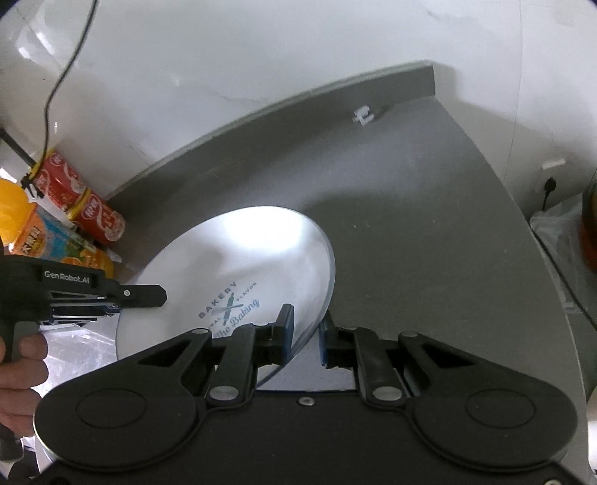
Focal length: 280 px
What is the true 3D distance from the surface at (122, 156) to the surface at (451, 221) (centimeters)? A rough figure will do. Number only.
44
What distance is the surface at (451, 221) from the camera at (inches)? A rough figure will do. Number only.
8
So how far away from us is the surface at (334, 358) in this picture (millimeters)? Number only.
94
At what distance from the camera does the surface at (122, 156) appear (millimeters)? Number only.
338
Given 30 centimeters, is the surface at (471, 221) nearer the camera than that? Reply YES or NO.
YES
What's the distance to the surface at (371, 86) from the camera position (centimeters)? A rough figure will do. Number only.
29
